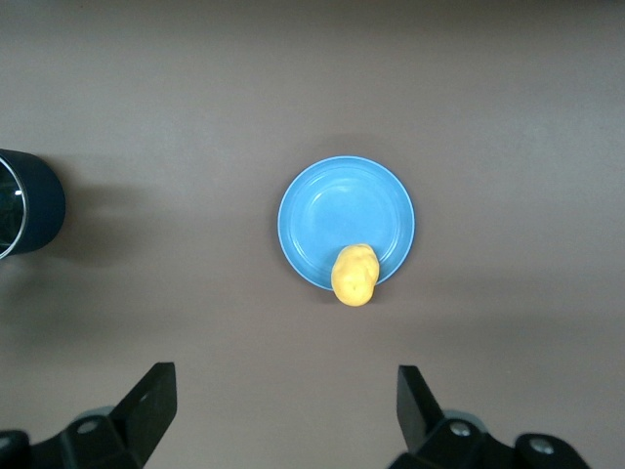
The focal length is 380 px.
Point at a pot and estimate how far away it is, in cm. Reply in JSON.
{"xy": [25, 201], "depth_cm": 50.5}
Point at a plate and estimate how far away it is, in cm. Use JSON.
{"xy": [341, 201], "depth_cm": 57.0}
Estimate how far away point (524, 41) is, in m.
0.540
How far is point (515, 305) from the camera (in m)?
0.574
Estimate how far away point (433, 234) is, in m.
0.573
